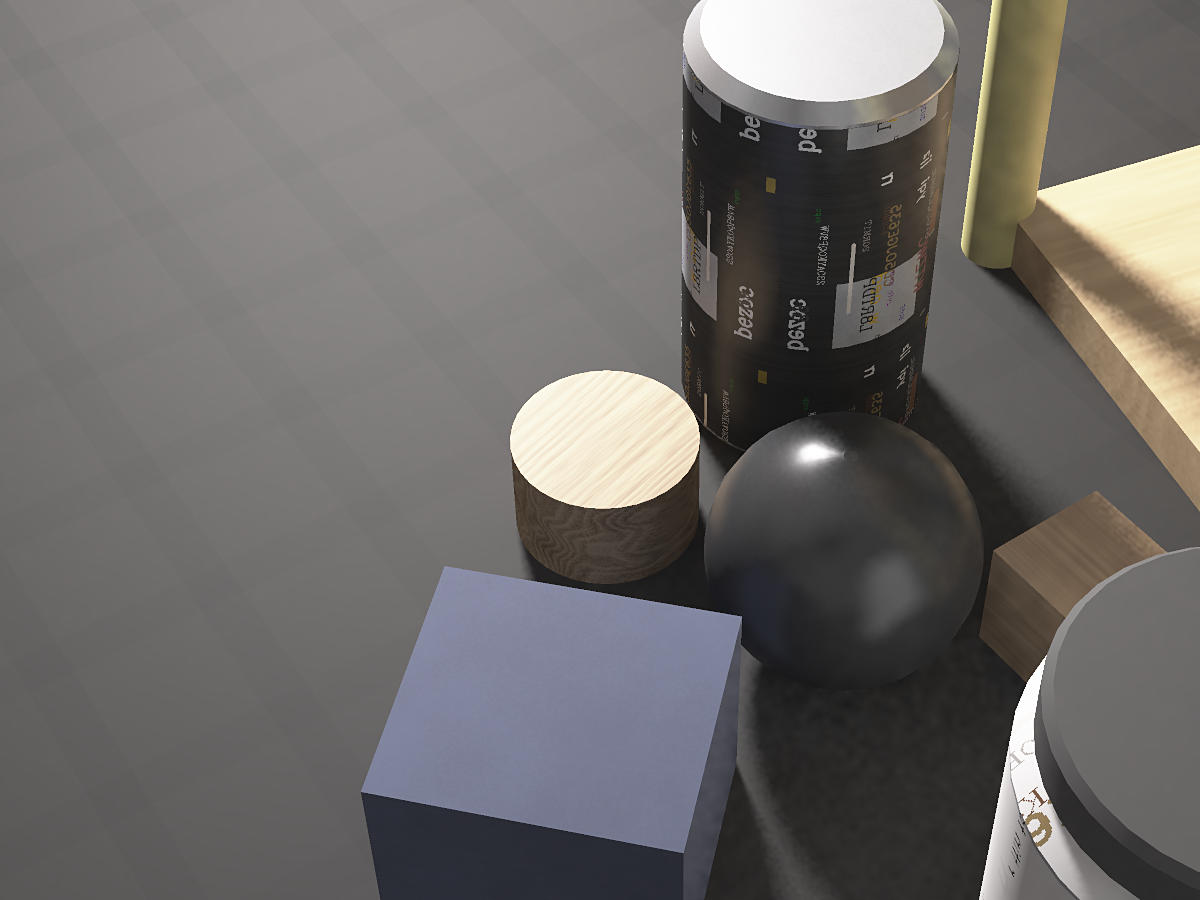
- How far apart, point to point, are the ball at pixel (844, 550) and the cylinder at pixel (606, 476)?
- 0.080 meters
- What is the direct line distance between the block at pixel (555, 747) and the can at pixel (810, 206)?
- 0.146 meters
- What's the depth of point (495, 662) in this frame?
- 0.478 meters
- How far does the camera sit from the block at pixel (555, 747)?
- 0.462 meters
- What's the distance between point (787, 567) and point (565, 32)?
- 0.287 meters
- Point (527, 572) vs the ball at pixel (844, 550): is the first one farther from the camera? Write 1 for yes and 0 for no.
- 1
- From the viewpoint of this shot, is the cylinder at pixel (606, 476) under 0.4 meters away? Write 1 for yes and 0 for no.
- 0
